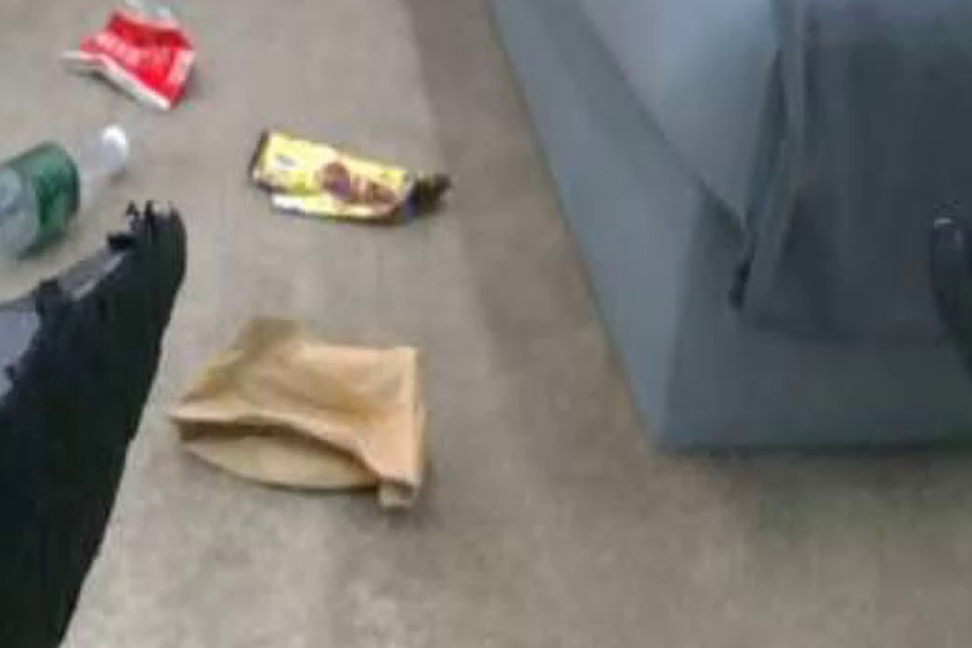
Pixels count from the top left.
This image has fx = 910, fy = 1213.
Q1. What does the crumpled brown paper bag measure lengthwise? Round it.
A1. around 0.18 m

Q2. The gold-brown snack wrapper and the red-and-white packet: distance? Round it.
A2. around 0.35 m

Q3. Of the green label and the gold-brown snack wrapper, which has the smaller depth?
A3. the green label

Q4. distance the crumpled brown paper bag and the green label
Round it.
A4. around 0.32 m

